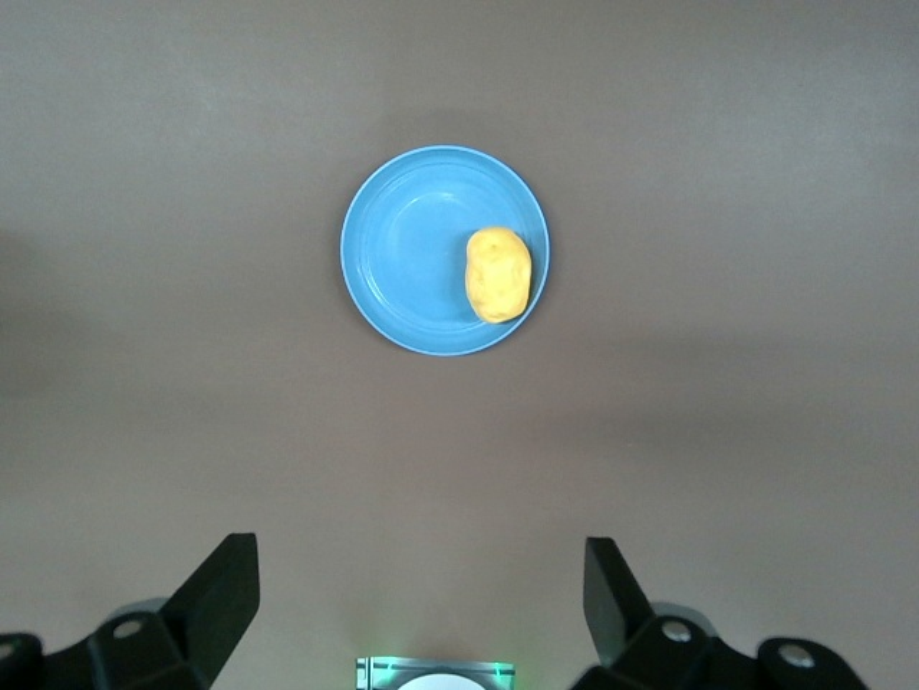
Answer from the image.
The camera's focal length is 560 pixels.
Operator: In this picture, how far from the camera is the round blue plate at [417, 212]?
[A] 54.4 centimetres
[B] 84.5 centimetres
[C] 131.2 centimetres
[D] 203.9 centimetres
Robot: A
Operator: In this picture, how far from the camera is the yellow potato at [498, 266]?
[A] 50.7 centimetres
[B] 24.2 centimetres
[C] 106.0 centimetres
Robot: A
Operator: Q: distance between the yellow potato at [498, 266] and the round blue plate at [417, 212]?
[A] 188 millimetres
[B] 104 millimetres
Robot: B
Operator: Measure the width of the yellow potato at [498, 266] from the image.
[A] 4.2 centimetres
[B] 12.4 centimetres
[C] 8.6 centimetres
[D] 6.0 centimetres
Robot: D
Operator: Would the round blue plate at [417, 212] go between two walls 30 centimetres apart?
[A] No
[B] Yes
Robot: B
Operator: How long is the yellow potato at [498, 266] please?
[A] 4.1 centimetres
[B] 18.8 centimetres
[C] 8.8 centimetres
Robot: C
